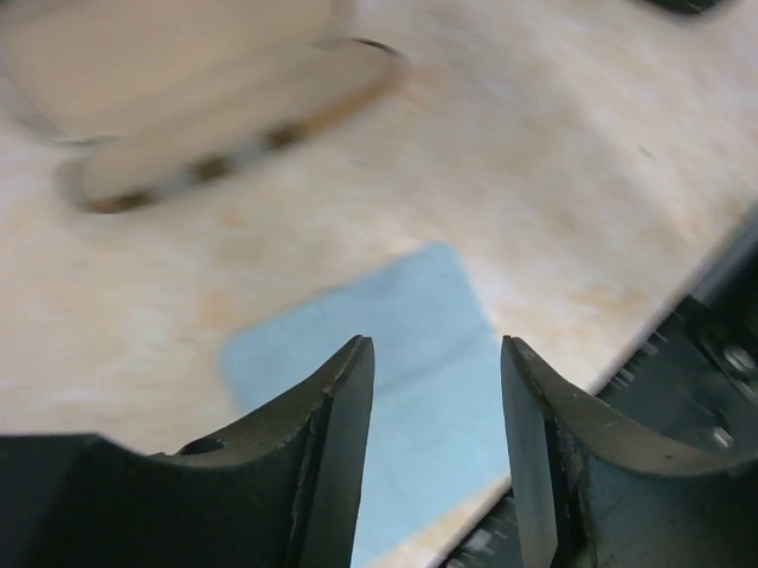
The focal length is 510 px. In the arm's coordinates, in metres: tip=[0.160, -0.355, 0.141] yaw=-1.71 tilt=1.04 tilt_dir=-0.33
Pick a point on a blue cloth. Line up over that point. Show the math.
Blue cloth: at (436, 456)
Spot straight below the gripper: (362, 352)
Error right in the picture ~ 0.042 m
Error up in the picture ~ -0.057 m
Picture right, in the arm's axes = (cos(yaw), sin(yaw)) = (cos(-1.71), sin(-1.71)) = (-0.139, -0.990)
Picture up, in the arm's axes = (-sin(yaw), cos(yaw)) = (0.990, -0.139)
Move = error right * picture right + error up * picture up = 0.042 * (-0.139, -0.990) + (-0.057) * (0.990, -0.139) = (-0.062, -0.034) m
Goal = tip + move = (0.160, -0.355) + (-0.062, -0.034) = (0.098, -0.389) m
Distance to move = sqrt((-0.062)**2 + (-0.034)**2) = 0.071 m
Lined up before the move (within 0.02 m)? 0.071 >= 0.02, so no
